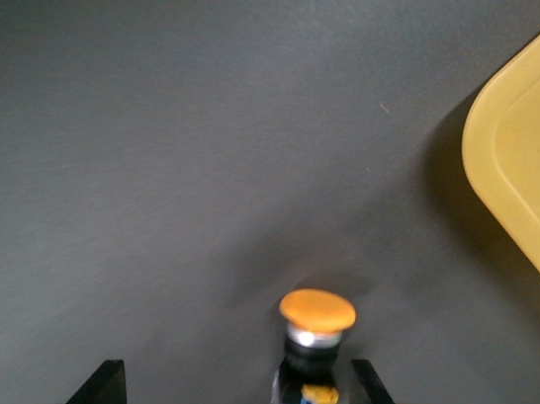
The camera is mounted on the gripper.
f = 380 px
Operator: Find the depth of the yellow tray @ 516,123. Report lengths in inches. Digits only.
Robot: 7.7
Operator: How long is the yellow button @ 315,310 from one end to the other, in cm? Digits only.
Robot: 3.8
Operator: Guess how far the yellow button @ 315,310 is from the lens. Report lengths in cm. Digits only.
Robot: 19.4
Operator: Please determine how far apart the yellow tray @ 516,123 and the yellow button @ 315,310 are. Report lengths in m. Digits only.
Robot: 0.143
